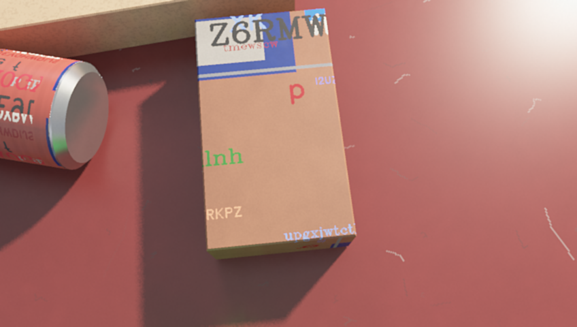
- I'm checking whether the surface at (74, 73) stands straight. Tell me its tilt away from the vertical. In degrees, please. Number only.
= 37
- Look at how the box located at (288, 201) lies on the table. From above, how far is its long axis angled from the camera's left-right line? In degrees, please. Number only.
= 84
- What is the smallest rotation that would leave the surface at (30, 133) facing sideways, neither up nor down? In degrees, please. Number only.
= 47
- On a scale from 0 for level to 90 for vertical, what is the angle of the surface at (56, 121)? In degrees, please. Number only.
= 52
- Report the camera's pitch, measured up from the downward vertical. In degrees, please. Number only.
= 17
